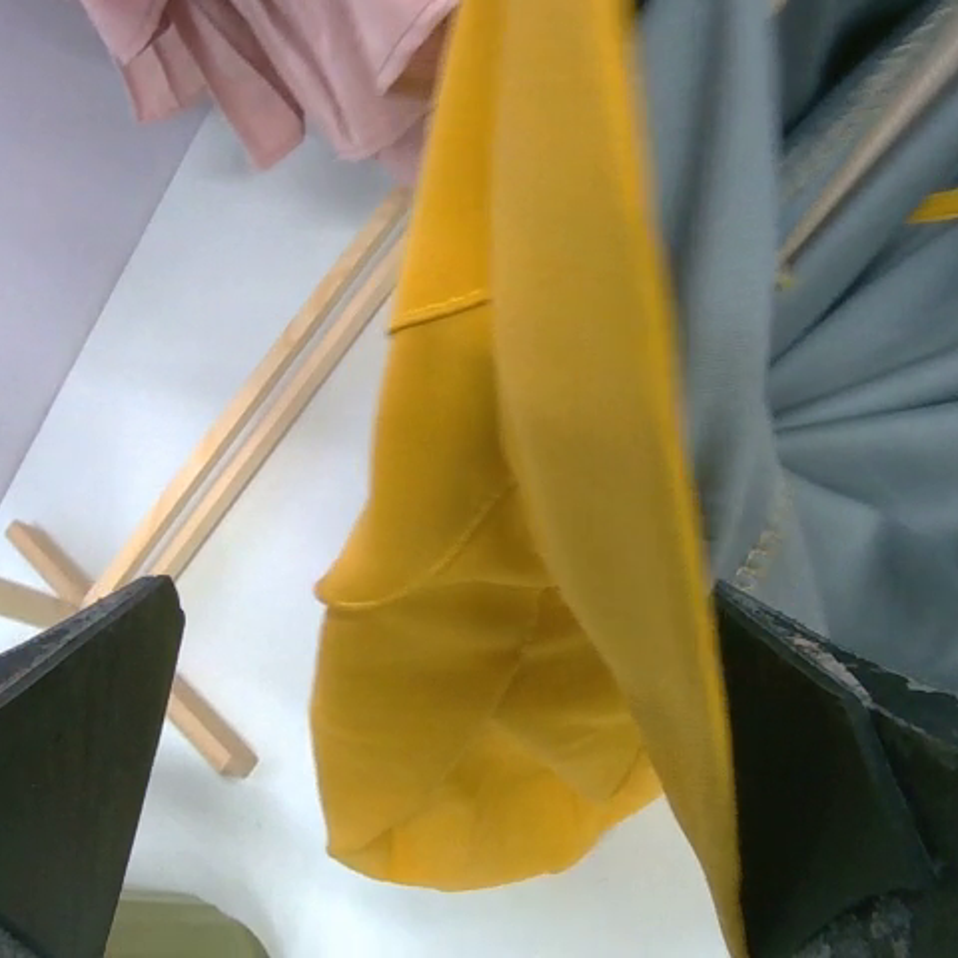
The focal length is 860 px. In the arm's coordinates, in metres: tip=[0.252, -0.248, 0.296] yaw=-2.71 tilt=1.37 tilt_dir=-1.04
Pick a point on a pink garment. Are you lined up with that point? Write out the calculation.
Pink garment: pixel (296, 60)
Where the gripper would land if lowered straight down: (718, 780)
Error right in the picture ≈ -0.112 m
Error up in the picture ≈ 0.302 m
Picture right, in the arm's axes = (cos(yaw), sin(yaw)) = (cos(-2.71), sin(-2.71)) = (-0.908, -0.418)
Picture up, in the arm's axes = (-sin(yaw), cos(yaw)) = (0.418, -0.908)
Move = error right × picture right + error up × picture up = -0.112 × (-0.908, -0.418) + 0.302 × (0.418, -0.908) = (0.228, -0.227) m
New position = tip + move = (0.252, -0.248) + (0.228, -0.227) = (0.480, -0.475) m
Distance to move = √(0.228² + (-0.227)²) = 0.322 m
Lined up (within 0.02 m)? 0.322 ≥ 0.02, so no
